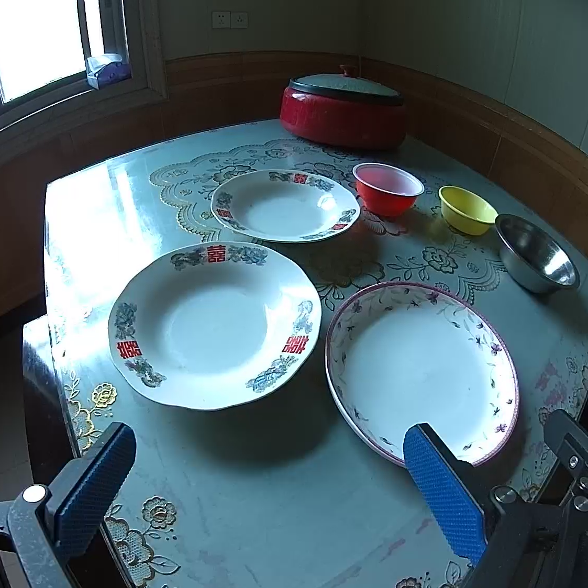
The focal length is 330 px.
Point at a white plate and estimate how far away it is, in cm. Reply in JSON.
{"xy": [220, 322], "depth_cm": 31.9}
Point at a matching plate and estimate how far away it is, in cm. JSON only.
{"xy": [287, 206], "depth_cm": 45.3}
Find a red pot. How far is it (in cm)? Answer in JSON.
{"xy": [339, 109], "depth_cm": 56.8}
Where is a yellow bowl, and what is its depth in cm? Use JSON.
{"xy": [461, 201], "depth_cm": 47.7}
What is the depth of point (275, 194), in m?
0.466
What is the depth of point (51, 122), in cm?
84.2
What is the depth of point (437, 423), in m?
0.257
